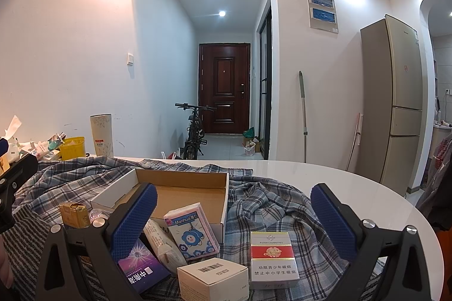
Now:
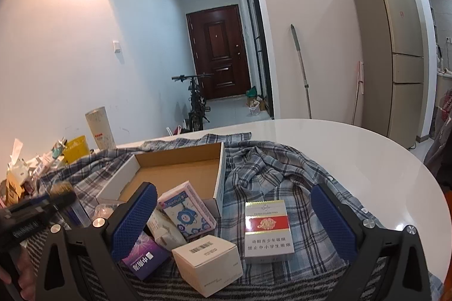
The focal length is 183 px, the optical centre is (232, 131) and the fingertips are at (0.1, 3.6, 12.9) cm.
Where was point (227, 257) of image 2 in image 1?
[238, 279]
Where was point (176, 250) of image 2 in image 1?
[182, 268]
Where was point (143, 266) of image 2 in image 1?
[140, 280]
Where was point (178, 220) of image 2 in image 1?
[182, 240]
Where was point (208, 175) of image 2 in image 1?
[211, 202]
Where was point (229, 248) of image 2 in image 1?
[241, 270]
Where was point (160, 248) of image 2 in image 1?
[161, 265]
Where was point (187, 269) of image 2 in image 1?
[196, 288]
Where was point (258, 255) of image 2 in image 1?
[265, 280]
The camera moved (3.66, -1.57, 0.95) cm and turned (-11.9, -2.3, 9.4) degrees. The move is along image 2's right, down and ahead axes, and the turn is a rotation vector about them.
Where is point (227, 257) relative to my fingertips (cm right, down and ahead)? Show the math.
In image 1: (238, 279)
Lens distortion: too large to triangulate
Depth ~ 14.6 cm
Right of the camera ~ -0.4 cm
Down from the camera ~ 12.2 cm
Offset = (right, down, depth) - fingertips = (-0.4, 12.2, 14.6) - (0.1, 3.6, 12.9) = (-0.5, 8.6, 1.7) cm
Is that point where the fingertips would close? no
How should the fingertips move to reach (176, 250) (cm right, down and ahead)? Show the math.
In image 1: (182, 268)
Lens distortion: too large to triangulate
Depth ~ 15.7 cm
Right of the camera ~ -5.9 cm
Down from the camera ~ 12.6 cm
Offset = (right, down, depth) - fingertips = (-5.9, 12.6, 15.7) - (0.1, 3.6, 12.9) = (-6.0, 9.0, 2.8) cm
Is that point where the fingertips would close? no
